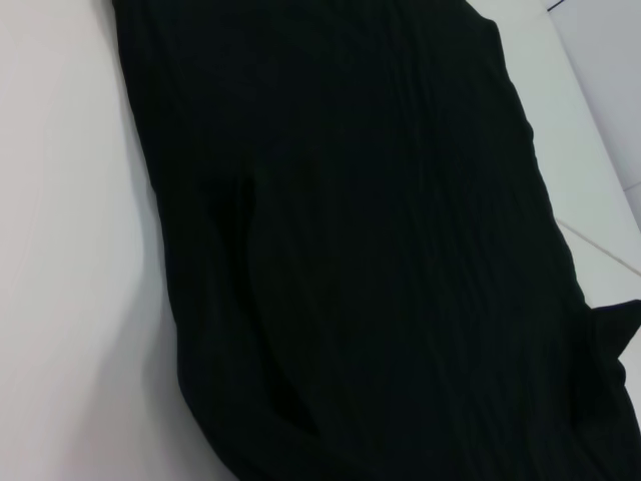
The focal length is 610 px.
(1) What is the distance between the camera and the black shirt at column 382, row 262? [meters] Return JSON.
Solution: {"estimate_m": 0.362}
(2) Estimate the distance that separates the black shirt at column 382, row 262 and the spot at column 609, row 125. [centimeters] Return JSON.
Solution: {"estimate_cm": 84.4}
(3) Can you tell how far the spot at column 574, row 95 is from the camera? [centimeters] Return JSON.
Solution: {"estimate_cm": 100.4}
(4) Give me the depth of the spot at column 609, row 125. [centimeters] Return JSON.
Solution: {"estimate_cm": 103.9}
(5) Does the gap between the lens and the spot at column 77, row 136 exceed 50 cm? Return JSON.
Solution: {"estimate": false}
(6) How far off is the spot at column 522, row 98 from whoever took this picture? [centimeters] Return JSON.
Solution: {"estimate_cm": 75.9}
